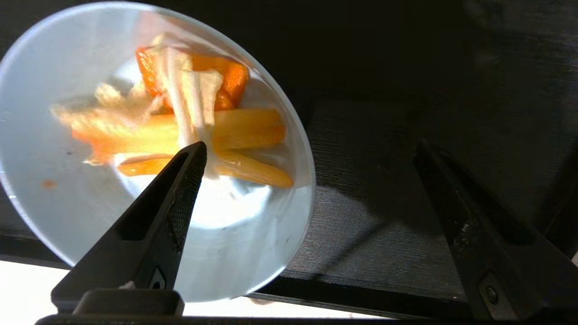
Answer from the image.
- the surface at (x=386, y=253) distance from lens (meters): 0.17
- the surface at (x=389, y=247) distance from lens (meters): 0.17
